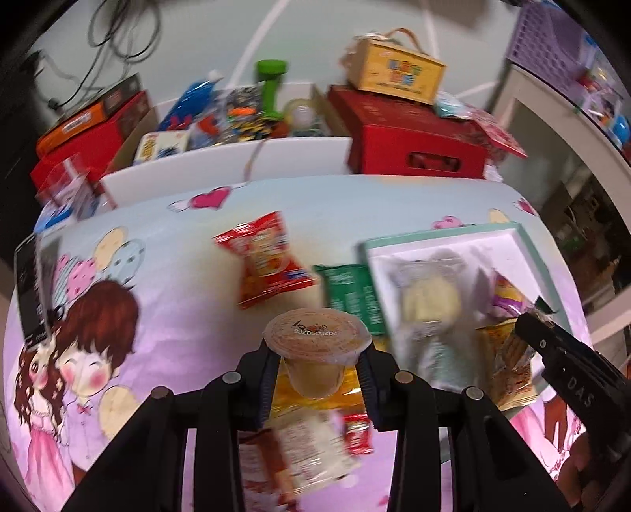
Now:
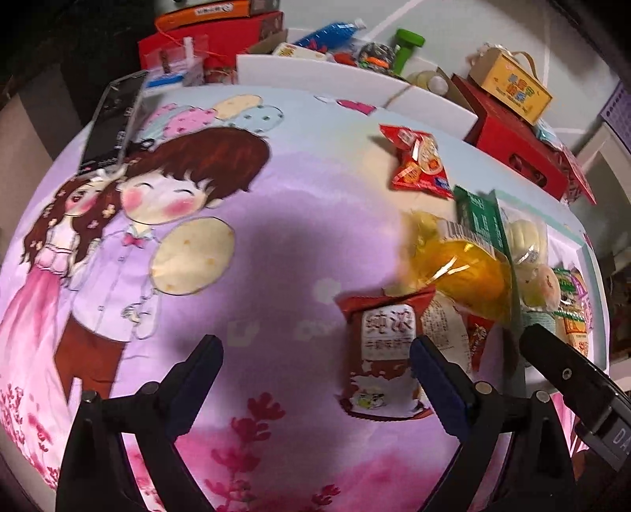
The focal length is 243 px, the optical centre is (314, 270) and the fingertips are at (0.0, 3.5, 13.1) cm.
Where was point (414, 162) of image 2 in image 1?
[251, 275]
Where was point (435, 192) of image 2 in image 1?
[293, 286]
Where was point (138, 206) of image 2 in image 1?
[73, 382]
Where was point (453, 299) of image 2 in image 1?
[318, 408]
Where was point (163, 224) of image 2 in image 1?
[94, 395]
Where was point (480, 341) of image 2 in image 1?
[359, 433]
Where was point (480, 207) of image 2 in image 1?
[346, 283]
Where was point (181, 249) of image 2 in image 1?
[110, 415]
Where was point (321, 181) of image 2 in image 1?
[183, 321]
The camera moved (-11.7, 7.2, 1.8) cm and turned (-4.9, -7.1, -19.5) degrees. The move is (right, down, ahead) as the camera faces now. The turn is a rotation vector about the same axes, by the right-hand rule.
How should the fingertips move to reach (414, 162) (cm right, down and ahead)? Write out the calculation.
Same point in image 1: (251, 275)
Lens distortion: too large to triangulate
Estimated depth ≈ 19.6 cm
Right of the camera ≈ 9.3 cm
Down from the camera ≈ -10.1 cm
Offset = (right, down, depth) - fingertips = (9.3, -10.1, 19.6) - (0.0, 3.5, 13.1) = (9.3, -13.6, 6.5) cm
Between the fingers? no
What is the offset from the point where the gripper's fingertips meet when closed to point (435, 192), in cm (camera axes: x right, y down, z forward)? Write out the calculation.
Same point in image 1: (293, 286)
Lens distortion: too large to triangulate
Estimated depth ≈ 21.1 cm
Right of the camera ≈ 12.1 cm
Down from the camera ≈ -7.8 cm
Offset = (right, down, depth) - fingertips = (12.1, -7.8, 21.1) - (0.0, 3.5, 13.1) = (12.1, -11.3, 8.0) cm
Between the fingers? no
